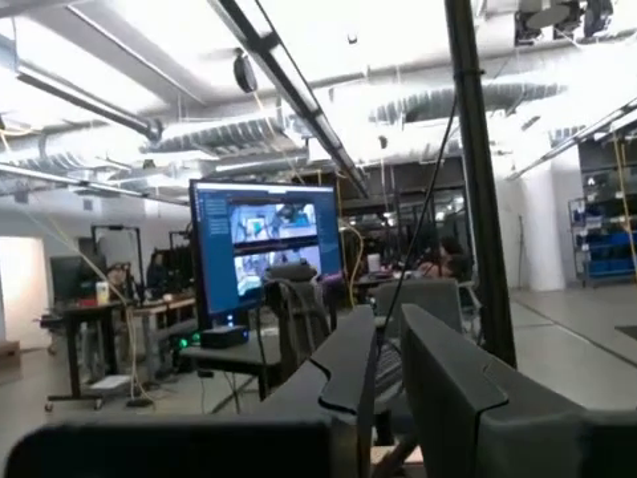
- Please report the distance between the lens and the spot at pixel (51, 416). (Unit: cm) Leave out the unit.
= 404.7
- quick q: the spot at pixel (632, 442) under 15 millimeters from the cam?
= no
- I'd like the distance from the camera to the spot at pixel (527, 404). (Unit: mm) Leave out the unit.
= 57
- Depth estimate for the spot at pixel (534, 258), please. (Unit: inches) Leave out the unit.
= 240.2
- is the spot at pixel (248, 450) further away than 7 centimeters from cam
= no
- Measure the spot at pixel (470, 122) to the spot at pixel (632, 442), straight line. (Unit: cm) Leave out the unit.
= 74.6
